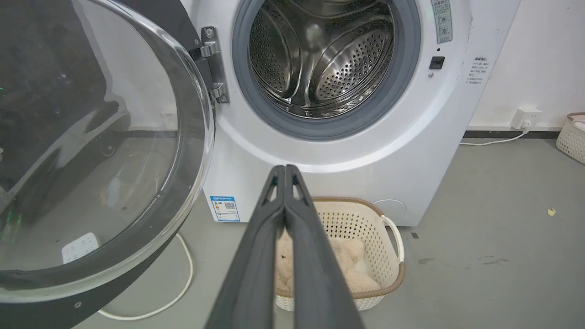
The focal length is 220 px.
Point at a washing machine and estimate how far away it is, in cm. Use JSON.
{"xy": [358, 105], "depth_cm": 48.4}
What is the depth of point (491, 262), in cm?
57.3
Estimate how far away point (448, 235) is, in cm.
65.0
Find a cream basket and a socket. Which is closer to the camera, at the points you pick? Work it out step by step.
Cream basket: at (352, 218), depth ~ 59.2 cm
Socket: at (527, 114), depth ~ 93.4 cm
Comparison: 59.2 < 93.4
Closer to the camera: cream basket
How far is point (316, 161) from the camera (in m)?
0.534
